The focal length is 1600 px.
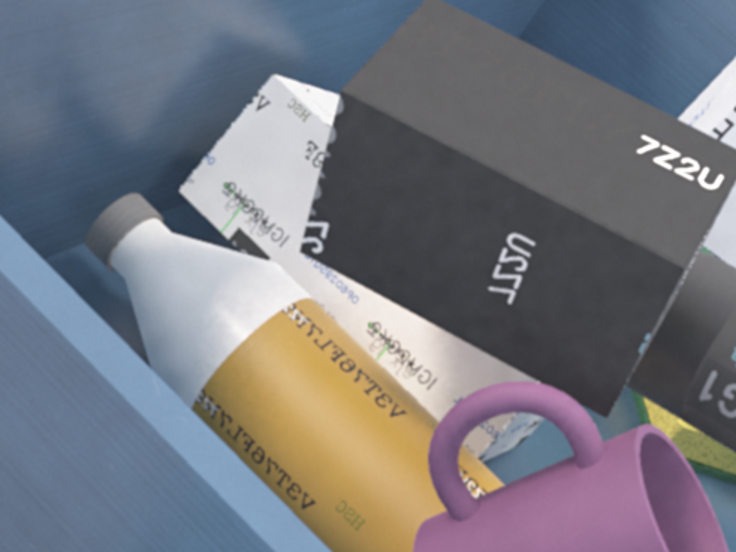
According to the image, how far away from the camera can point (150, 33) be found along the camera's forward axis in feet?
1.929

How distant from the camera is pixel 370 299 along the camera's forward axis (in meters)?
0.650

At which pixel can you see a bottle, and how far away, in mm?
(286,395), 589 mm

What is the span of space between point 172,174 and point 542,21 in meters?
0.324

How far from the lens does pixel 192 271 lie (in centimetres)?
61.3

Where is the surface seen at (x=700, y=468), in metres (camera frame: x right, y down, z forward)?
(0.164, 0.095, 0.786)

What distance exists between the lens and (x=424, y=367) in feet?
2.111

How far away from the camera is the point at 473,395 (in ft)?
1.656

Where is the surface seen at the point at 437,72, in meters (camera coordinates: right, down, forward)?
(0.023, -0.066, 0.522)

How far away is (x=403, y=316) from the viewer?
2.120 ft

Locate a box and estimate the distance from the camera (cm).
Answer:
(515, 201), 50.0 cm

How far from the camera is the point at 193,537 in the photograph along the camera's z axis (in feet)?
1.251

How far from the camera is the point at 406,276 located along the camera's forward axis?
54.2 centimetres
